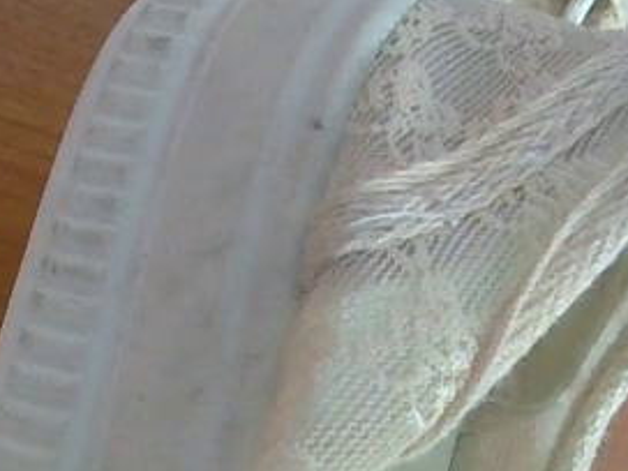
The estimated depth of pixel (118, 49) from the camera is 12.7 cm.
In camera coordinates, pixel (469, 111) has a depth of 11.2 cm.
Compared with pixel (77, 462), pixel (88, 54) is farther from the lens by 9.4 cm.
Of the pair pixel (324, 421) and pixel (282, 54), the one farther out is pixel (282, 54).
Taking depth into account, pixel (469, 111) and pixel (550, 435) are 4.5 cm apart.
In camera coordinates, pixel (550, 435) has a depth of 12.4 cm.
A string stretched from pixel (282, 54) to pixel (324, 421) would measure 4.9 cm.
